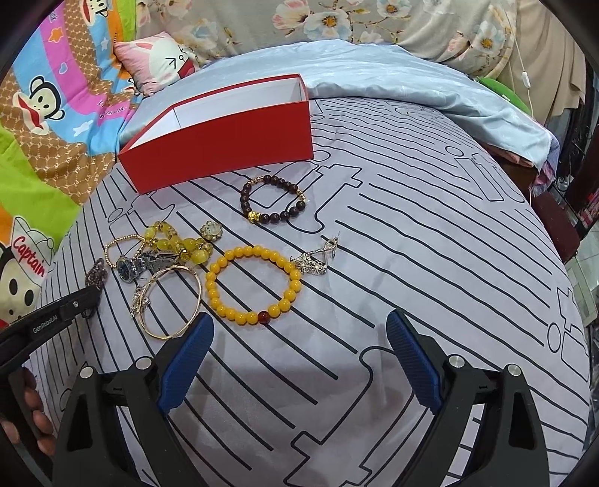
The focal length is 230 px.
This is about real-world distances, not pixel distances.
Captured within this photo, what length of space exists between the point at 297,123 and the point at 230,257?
13.8cm

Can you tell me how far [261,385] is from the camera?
0.374 feet

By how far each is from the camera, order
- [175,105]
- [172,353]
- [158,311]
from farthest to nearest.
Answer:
[175,105] → [158,311] → [172,353]

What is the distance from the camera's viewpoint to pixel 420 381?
0.228 ft

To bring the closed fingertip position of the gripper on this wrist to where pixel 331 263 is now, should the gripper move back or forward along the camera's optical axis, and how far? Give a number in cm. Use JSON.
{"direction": "forward", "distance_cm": 2.7}

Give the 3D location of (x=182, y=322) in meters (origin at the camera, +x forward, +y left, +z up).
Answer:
(0.141, 0.082, -0.049)

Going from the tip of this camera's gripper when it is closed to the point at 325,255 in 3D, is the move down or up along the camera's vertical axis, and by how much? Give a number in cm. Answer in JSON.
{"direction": "up", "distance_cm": 3.4}

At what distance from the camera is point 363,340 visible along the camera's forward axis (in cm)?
12.3

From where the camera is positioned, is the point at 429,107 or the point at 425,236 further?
the point at 429,107

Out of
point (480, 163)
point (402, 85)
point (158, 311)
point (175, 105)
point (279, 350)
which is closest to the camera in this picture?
point (279, 350)

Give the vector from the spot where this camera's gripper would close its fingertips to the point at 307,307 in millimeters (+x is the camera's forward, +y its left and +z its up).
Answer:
(11, -3, 3)

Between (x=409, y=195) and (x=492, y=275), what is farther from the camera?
(x=409, y=195)

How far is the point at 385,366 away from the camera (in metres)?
0.11

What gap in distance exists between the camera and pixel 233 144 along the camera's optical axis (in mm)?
207

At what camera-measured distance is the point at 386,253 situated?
15.5cm

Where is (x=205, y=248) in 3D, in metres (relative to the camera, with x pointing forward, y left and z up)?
(0.170, 0.074, 0.003)

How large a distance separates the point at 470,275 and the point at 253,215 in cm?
17.4

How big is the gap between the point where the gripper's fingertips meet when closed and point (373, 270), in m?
0.06

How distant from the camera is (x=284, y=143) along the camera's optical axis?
0.21 m

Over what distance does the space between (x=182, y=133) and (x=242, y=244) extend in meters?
0.13

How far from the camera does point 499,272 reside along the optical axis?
13.0 centimetres

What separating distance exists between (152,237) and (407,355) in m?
0.23

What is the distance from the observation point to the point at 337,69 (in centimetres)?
42.0

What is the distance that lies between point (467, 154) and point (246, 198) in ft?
0.90

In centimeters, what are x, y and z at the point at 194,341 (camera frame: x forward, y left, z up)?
(8.9, 4.7, -3.9)

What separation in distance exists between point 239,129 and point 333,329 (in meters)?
0.19

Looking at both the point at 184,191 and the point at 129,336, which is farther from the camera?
the point at 184,191
